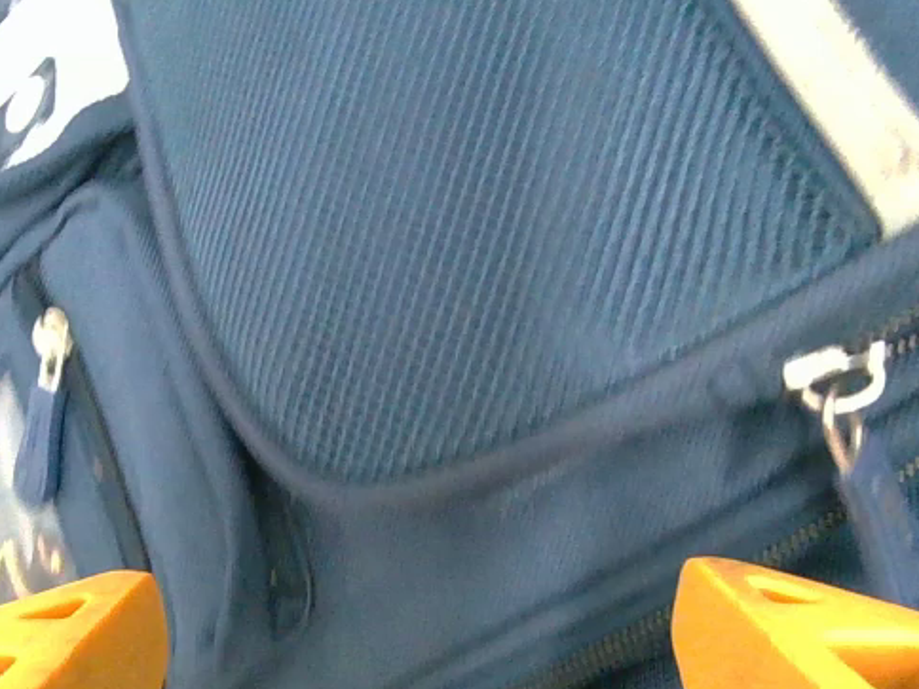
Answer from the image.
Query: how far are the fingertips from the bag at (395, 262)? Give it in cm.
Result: About 5.1 cm.
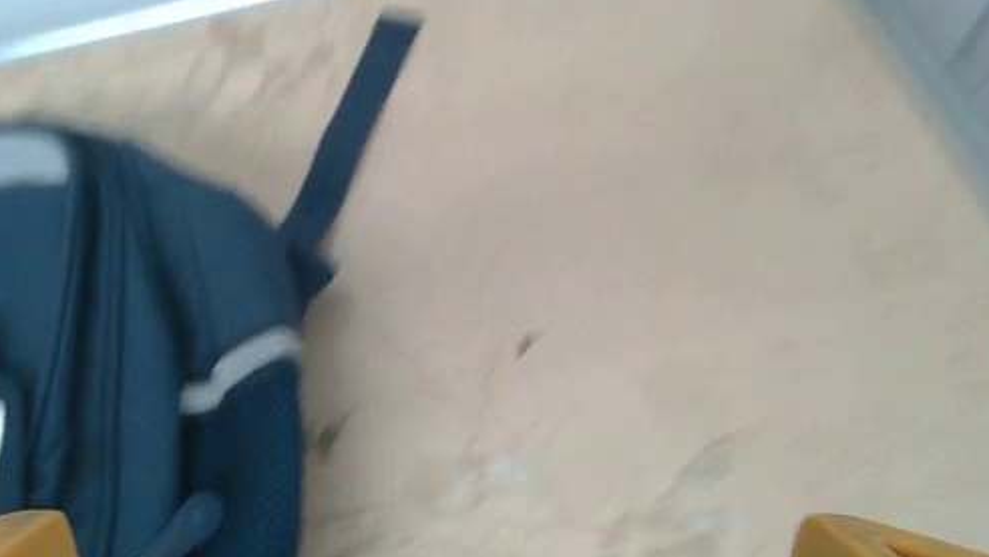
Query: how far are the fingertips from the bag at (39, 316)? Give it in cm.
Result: About 23.3 cm.
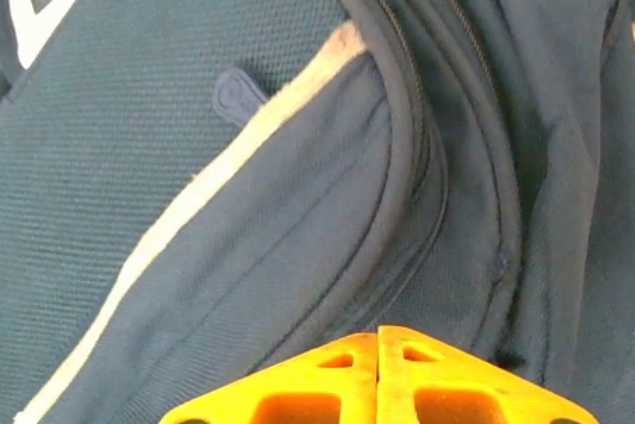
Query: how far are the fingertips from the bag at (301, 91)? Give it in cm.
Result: About 6.7 cm.
